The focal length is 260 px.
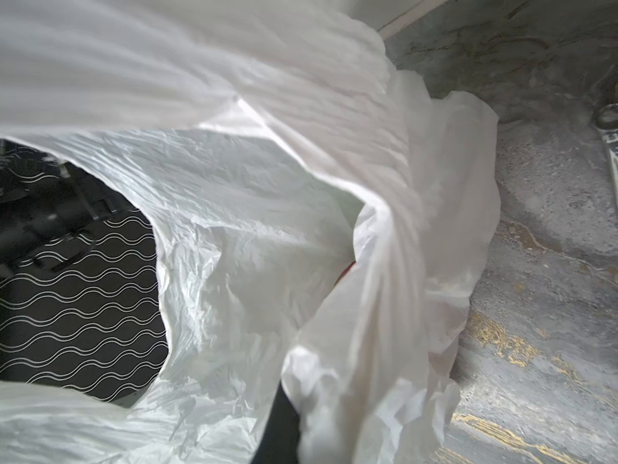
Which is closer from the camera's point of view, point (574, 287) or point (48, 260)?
point (574, 287)

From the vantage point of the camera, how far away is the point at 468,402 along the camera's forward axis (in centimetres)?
28.2

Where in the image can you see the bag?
(263, 240)

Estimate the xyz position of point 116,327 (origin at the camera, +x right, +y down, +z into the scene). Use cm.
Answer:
(-49.1, 22.6, 64.6)

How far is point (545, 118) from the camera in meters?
0.24

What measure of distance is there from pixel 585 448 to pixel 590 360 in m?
0.07

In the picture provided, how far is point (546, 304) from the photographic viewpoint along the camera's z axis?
24.1 centimetres

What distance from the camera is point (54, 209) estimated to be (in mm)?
273

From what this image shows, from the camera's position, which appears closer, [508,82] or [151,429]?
[151,429]

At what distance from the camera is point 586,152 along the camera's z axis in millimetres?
226

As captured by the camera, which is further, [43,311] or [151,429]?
[43,311]

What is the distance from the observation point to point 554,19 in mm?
238

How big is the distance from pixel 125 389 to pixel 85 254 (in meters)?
0.35

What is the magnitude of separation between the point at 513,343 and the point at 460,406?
86 mm

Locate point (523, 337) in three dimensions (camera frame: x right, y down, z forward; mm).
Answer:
(199, 92, 252)

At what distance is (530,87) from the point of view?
249mm

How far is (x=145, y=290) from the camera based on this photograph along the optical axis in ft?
2.27

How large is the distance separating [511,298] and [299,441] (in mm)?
275
